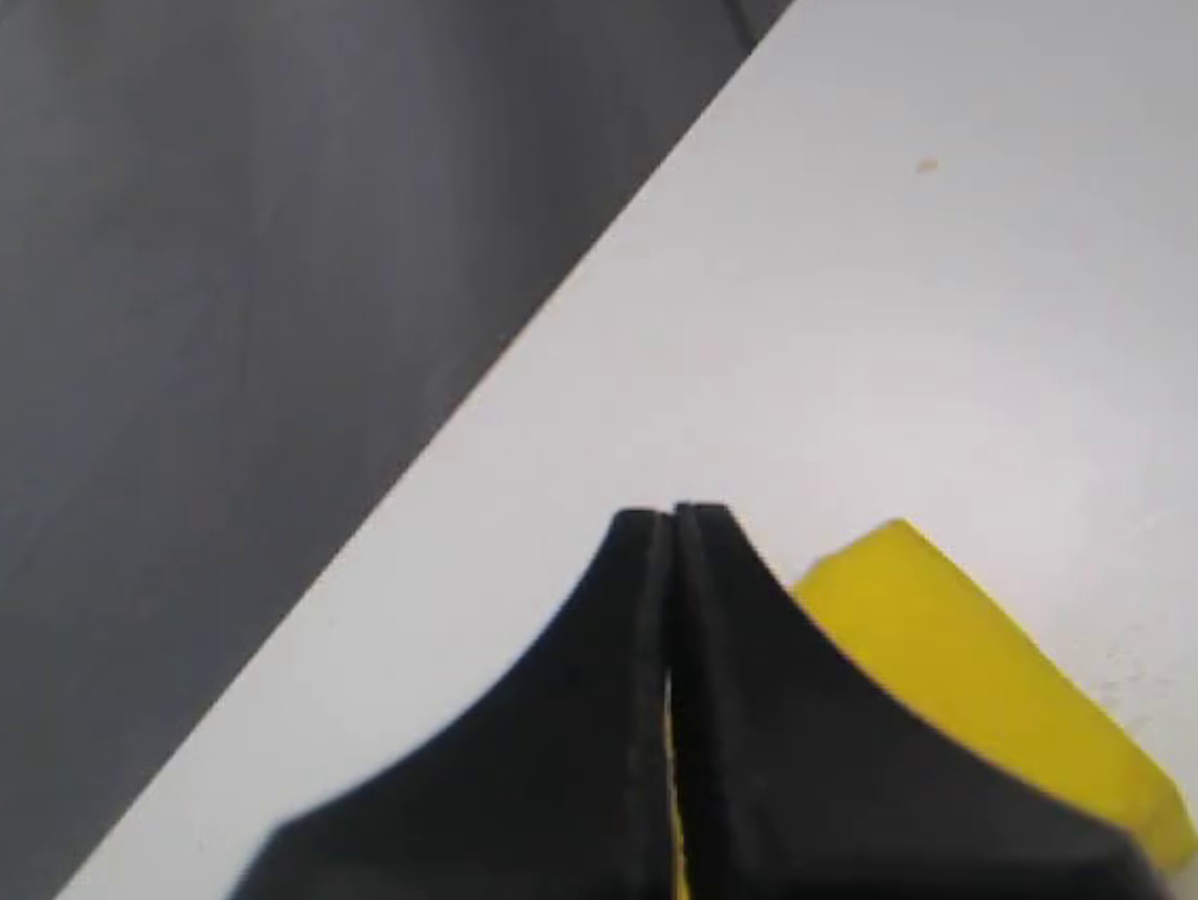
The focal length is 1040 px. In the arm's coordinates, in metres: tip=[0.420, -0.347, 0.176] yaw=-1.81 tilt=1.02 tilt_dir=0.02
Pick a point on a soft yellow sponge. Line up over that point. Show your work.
Soft yellow sponge: at (913, 621)
Going straight down, the gripper lands at: (964, 891)
Gap right in the image ≈ 0.004 m
Gap up in the image ≈ 0.054 m
Image right, in the arm's axes = (cos(yaw), sin(yaw)) = (cos(-1.81), sin(-1.81)) = (-0.237, -0.972)
Image up, in the arm's axes = (-sin(yaw), cos(yaw)) = (0.972, -0.237)
Move = gap right × image right + gap up × image up = 0.004 × (-0.237, -0.972) + 0.054 × (0.972, -0.237) = (0.052, -0.017) m
New position = tip + move = (0.420, -0.347) + (0.052, -0.017) = (0.472, -0.364) m
Distance to move = √(0.052² + (-0.017)²) = 0.055 m
Lined up to begin with (within 0.02 m)? 0.055 ≥ 0.02, so no
